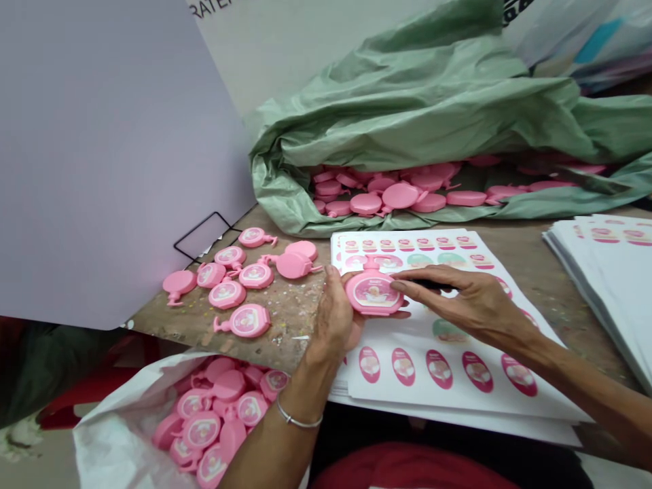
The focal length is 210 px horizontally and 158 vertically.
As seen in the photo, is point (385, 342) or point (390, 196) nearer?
point (385, 342)

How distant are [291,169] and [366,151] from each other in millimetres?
181

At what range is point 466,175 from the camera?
0.58m

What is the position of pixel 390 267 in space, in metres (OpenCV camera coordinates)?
(0.109, 0.053, 0.393)

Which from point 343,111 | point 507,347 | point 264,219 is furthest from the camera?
point 264,219

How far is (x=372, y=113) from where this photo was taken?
40.7 cm

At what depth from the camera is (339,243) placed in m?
0.44

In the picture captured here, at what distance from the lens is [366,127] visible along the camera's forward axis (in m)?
0.37

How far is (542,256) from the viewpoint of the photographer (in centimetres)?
41.8

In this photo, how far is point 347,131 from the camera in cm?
38.0

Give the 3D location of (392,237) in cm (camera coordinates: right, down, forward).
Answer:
(12.9, -1.9, 44.4)

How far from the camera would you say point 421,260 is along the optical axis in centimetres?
39.9

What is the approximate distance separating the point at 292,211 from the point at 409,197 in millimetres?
238

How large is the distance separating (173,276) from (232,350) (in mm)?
239

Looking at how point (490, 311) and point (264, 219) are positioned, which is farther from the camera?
point (264, 219)

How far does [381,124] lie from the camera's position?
36.6 cm

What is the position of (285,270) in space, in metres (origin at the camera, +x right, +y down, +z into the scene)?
(-0.079, 0.064, 0.394)

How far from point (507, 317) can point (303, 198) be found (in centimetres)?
39.9

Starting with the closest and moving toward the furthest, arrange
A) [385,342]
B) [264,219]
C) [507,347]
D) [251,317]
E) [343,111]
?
[507,347] → [385,342] → [251,317] → [343,111] → [264,219]

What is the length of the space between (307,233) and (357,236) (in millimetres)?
106

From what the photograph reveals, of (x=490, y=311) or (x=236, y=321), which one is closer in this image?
(x=490, y=311)

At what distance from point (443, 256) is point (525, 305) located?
4.99 inches

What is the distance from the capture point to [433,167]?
0.56 meters
